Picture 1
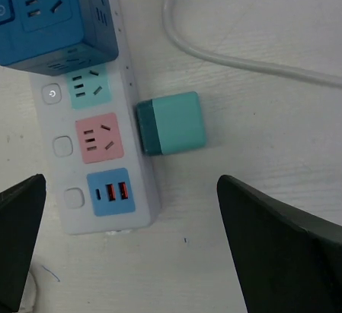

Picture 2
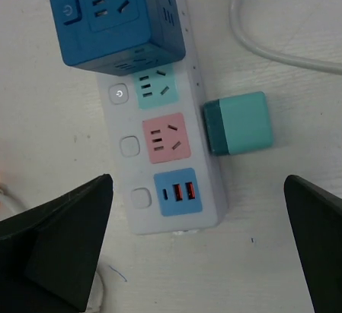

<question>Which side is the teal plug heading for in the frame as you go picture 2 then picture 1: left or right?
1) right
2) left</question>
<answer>2</answer>
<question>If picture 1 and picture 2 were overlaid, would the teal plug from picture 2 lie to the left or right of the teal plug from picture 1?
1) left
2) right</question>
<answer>2</answer>
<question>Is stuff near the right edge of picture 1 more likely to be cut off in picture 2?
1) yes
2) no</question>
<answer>1</answer>
